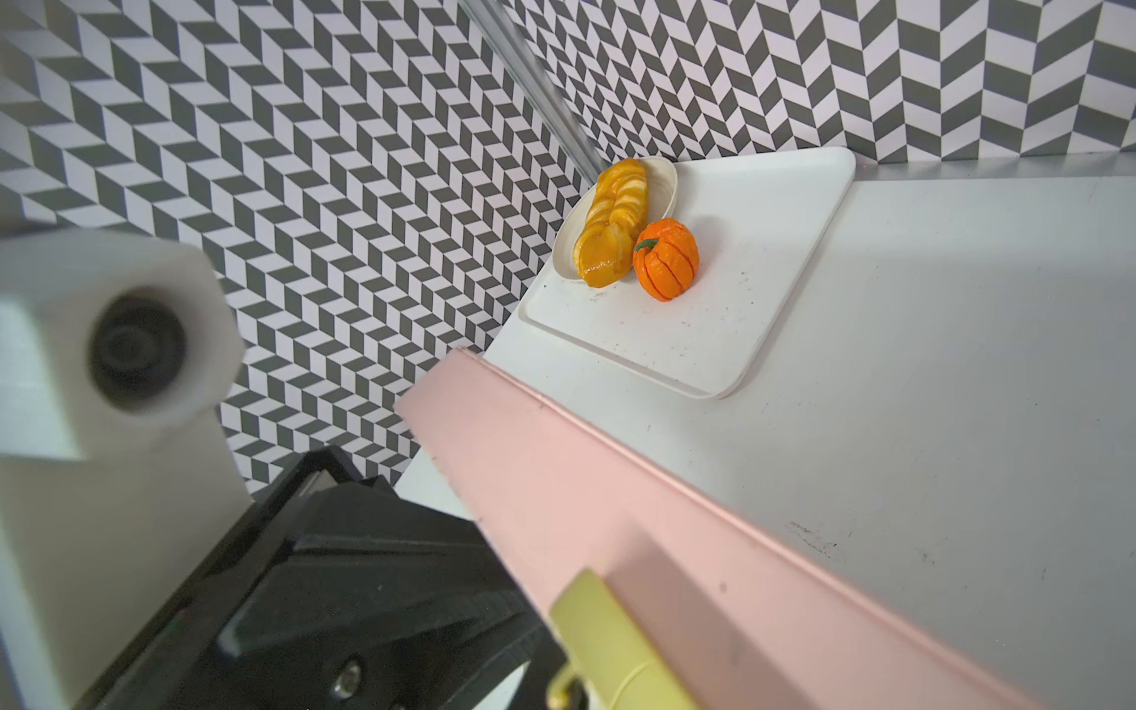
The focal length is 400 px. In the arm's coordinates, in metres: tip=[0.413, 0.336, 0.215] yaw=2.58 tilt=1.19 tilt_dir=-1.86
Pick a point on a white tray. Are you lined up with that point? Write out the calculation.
White tray: pixel (755, 205)
Where the gripper would land if lowered straight down: (608, 595)
Error right in the image ≈ 0.067 m
Error up in the image ≈ 0.352 m
Image right, in the arm's axes = (cos(yaw), sin(yaw)) = (cos(2.58), sin(2.58)) = (-0.846, 0.533)
Image up, in the arm's axes = (-sin(yaw), cos(yaw)) = (-0.533, -0.846)
Move = error right × image right + error up × image up = 0.067 × (-0.846, 0.533) + 0.352 × (-0.533, -0.846) = (-0.244, -0.262) m
Goal = tip + move = (0.413, 0.336) + (-0.244, -0.262) = (0.169, 0.074) m
Length of the move = √((-0.244)² + (-0.262)²) = 0.358 m
Lined up (within 0.02 m)? 0.358 ≥ 0.02, so no
